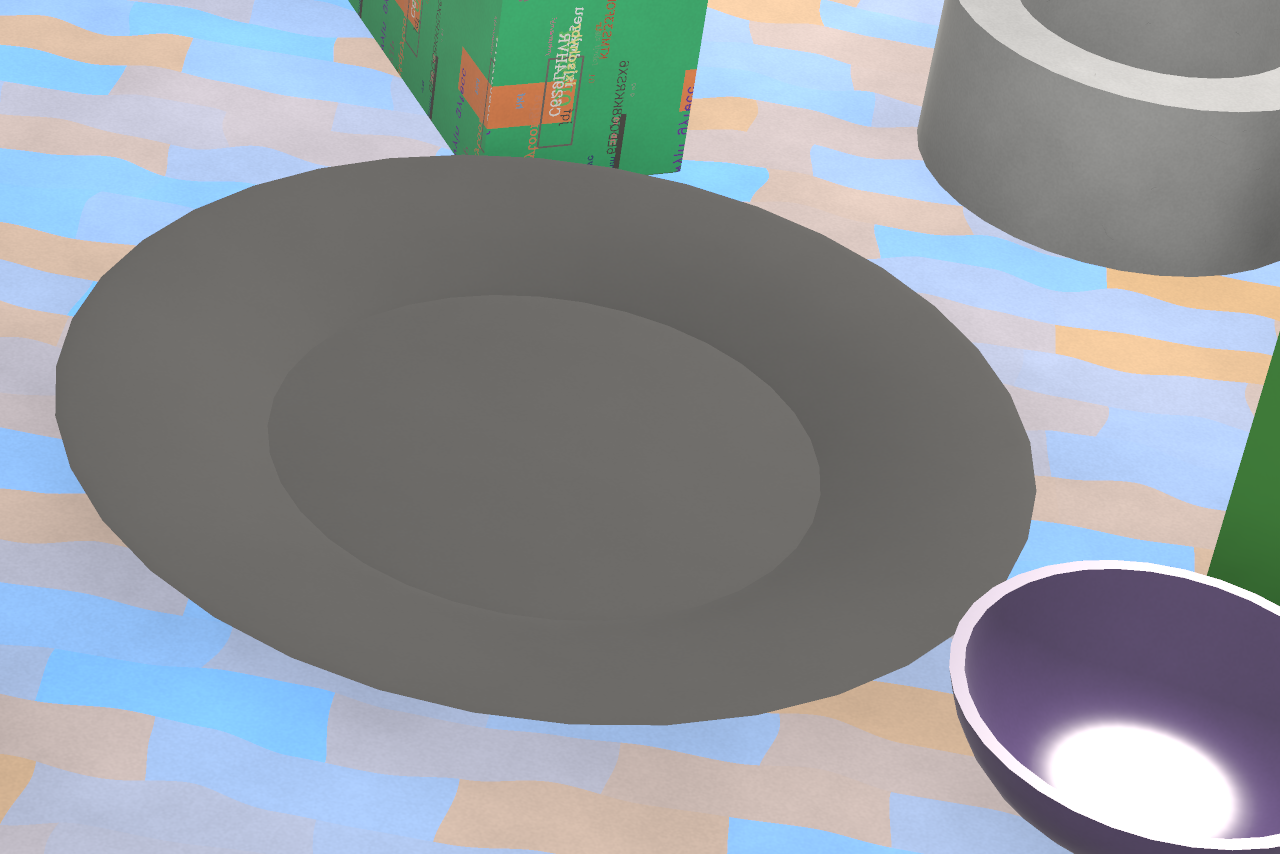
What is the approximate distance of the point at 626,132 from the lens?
78.2cm

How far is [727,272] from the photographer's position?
29.09 inches

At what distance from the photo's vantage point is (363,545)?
2.113 ft

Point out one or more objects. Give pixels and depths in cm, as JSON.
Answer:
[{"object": "plate", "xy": [544, 440], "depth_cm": 68.4}]

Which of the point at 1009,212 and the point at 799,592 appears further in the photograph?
the point at 1009,212

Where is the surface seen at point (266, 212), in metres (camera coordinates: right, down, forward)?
(-0.088, -0.050, 0.727)

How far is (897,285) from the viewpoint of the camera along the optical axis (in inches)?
28.98

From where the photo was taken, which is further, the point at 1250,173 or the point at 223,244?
the point at 1250,173

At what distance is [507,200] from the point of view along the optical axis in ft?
2.459

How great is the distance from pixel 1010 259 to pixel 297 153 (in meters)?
0.182

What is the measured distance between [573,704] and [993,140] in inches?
9.90

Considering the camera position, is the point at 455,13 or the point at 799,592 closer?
the point at 799,592

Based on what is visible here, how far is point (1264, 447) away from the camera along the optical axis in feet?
2.086

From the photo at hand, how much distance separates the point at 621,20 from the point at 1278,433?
0.695ft

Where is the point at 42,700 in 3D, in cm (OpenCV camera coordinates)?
(-11.5, 5.3, 59.7)

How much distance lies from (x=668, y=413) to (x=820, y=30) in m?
0.210

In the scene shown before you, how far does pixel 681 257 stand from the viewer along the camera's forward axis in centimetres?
74.2

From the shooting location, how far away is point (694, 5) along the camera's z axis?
0.768 m
